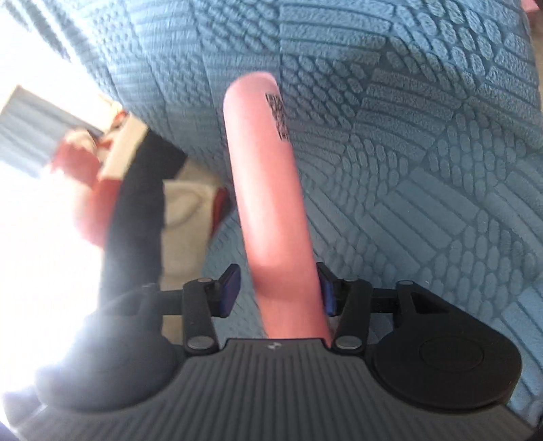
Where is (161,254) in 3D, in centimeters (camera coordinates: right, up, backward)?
(-13.5, -4.6, -28.0)

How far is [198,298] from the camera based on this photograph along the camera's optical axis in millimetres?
82

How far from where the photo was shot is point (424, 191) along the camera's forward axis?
0.406ft

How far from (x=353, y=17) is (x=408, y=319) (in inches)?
5.21

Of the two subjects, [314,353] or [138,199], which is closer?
[314,353]

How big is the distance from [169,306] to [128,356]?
1.30 inches

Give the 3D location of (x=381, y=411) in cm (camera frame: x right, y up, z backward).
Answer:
(2.1, -3.7, -3.4)

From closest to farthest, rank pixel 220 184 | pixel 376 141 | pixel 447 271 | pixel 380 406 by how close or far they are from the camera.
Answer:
pixel 380 406 < pixel 447 271 < pixel 376 141 < pixel 220 184

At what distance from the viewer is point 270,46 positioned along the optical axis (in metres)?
0.124

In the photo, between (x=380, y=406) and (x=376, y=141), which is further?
(x=376, y=141)

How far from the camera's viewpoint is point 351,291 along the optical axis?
0.280 feet

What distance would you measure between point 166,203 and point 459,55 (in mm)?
305

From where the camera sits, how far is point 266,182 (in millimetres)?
113

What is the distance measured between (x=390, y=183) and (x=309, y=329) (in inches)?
3.87

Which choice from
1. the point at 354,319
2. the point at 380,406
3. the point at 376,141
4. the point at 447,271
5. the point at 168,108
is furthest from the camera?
the point at 168,108

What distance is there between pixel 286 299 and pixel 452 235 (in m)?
0.089

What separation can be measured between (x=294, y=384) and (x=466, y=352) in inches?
1.77

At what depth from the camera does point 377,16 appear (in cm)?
8.5

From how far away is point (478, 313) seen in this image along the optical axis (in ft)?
0.261

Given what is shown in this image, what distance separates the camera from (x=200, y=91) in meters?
0.178

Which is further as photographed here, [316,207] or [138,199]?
[138,199]

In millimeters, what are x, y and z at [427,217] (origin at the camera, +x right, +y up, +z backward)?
(83, -1, -118)

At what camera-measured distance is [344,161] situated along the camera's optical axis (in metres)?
0.173
